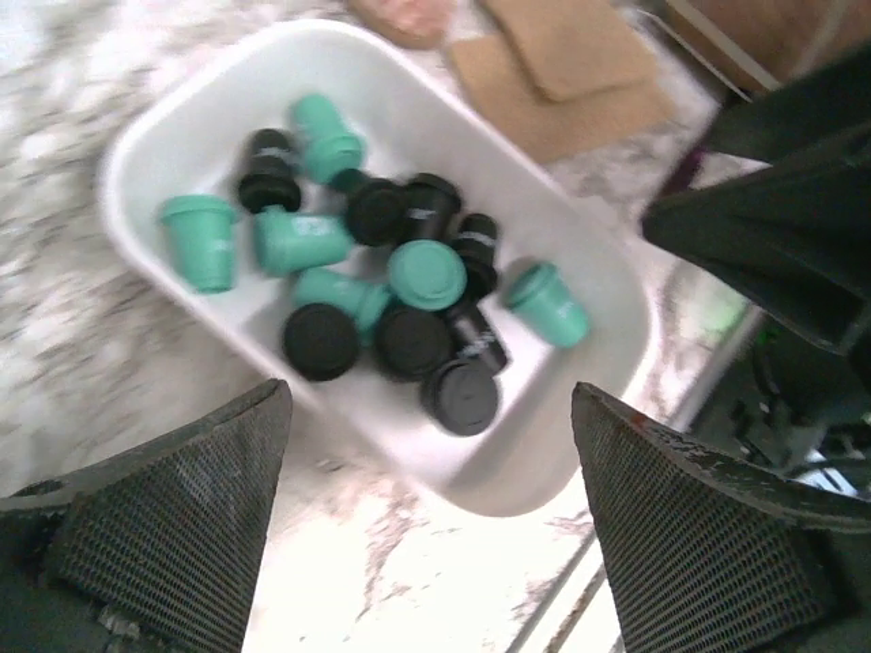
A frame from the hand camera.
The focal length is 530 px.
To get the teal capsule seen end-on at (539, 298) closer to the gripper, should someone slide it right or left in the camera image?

left

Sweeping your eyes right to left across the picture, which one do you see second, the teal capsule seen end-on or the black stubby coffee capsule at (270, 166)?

the black stubby coffee capsule

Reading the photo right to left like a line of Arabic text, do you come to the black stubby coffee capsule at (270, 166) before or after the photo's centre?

after

